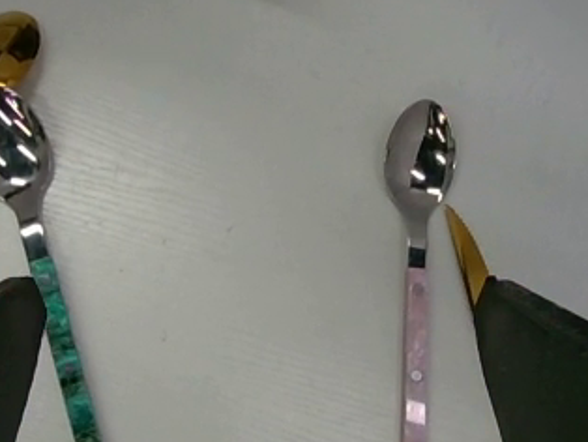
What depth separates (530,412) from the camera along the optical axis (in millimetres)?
121

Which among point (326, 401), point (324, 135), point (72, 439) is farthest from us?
point (324, 135)

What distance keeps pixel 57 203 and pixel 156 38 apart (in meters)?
0.116

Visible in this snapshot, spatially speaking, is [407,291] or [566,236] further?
[566,236]

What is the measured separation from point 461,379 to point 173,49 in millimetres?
249

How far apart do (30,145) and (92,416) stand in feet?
0.471

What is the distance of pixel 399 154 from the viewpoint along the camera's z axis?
0.417 m

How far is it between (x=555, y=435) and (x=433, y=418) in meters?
0.298

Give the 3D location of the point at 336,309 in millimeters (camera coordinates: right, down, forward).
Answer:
(22, 48, 406)

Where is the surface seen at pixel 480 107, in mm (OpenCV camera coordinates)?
(113, -69, 455)

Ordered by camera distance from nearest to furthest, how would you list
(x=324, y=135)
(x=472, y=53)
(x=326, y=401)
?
(x=326, y=401) → (x=324, y=135) → (x=472, y=53)

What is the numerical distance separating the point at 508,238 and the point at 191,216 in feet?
0.599

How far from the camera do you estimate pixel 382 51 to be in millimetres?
455

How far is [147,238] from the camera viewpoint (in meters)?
0.399

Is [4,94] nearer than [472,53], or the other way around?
[4,94]

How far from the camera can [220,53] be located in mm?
437

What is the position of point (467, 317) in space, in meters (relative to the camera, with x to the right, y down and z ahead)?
(0.095, 0.053, 0.417)

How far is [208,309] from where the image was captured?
39.4 centimetres

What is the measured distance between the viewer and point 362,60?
451mm

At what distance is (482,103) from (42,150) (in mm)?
261

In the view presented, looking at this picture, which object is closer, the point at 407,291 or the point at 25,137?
the point at 25,137

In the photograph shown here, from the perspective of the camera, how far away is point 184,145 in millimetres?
417

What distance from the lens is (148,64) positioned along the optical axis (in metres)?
0.427
